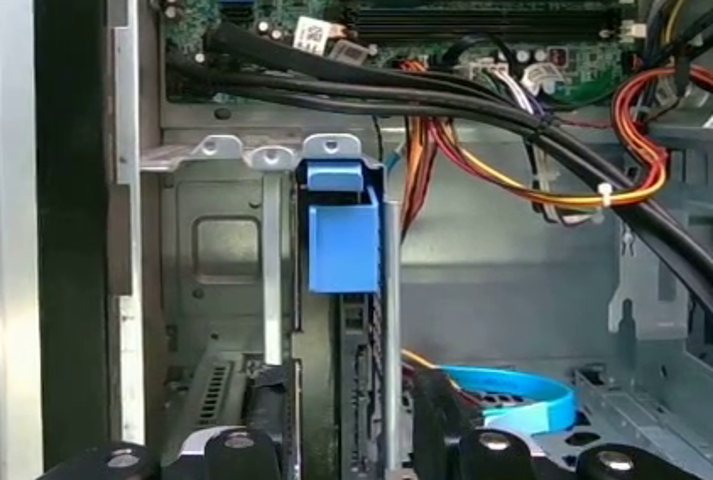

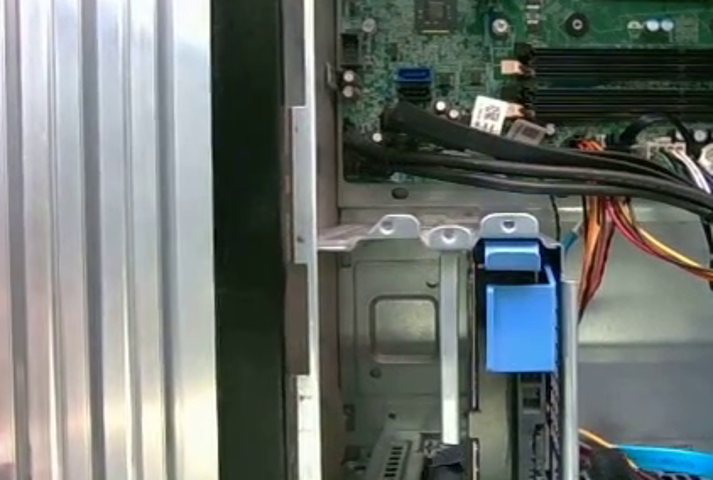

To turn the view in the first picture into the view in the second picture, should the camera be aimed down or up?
Up.
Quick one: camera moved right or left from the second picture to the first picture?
Right.
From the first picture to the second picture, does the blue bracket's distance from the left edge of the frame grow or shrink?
Grow.
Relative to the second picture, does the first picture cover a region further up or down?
Down.
